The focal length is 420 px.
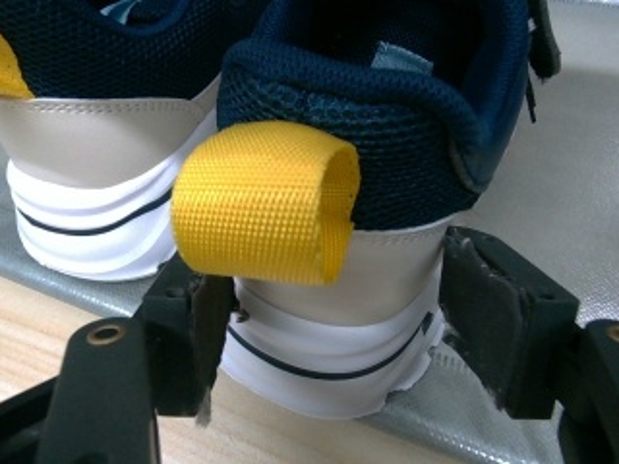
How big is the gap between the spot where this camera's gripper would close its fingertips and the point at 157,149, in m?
0.069

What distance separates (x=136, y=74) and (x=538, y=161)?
16.0 centimetres

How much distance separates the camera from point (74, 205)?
0.135 meters

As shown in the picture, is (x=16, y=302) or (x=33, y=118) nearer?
(x=33, y=118)

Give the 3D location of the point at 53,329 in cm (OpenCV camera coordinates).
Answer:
(-9.8, 3.7, 15.8)

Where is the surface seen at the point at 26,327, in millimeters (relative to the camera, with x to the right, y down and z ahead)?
(-109, 37, 159)

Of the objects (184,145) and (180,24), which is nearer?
(180,24)

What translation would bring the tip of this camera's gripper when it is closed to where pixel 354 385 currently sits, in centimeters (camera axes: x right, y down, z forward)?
(0.4, 3.0, -1.4)

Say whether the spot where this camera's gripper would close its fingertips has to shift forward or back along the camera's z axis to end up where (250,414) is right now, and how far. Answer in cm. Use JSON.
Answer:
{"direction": "forward", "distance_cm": 2.7}

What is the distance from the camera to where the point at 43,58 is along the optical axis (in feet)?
0.343

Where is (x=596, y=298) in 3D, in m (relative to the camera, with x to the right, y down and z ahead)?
(0.101, 0.023, 0.149)

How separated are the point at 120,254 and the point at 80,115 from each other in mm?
49

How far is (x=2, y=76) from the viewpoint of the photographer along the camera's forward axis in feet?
0.351

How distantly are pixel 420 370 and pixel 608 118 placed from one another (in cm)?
14.8

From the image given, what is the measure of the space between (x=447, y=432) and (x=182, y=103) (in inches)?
5.19

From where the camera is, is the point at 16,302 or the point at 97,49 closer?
the point at 97,49

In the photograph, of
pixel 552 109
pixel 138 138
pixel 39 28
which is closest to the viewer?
pixel 39 28

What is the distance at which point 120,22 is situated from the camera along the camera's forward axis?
113mm

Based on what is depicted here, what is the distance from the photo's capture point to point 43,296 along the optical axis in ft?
0.542

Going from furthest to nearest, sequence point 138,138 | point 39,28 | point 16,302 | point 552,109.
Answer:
point 552,109, point 16,302, point 138,138, point 39,28

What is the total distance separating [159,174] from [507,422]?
136mm

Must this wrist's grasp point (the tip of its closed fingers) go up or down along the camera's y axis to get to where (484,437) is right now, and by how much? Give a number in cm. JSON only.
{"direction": "down", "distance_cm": 5.6}

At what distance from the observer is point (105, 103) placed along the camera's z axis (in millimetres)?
117

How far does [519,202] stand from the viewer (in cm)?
17.1

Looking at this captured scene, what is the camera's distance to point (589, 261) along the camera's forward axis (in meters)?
0.157

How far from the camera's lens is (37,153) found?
0.412ft

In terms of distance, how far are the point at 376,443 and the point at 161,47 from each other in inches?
5.35
